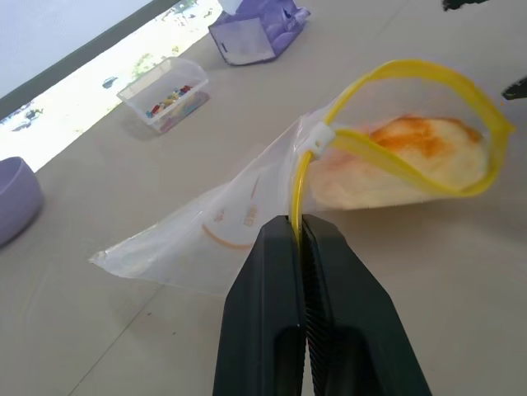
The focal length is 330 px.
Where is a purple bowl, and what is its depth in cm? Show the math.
Position in the image: (20, 193)
Opposite edges: (21, 158), (21, 230)
Size in pixels = 230 - 158 = 72 px
True size ≈ 8.1 cm
Distance = focal length × true size / size in pixels = 330 × 8.1 / 72 = 37.1 cm
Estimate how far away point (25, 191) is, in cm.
35.3
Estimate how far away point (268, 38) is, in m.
0.389
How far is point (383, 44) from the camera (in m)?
0.327
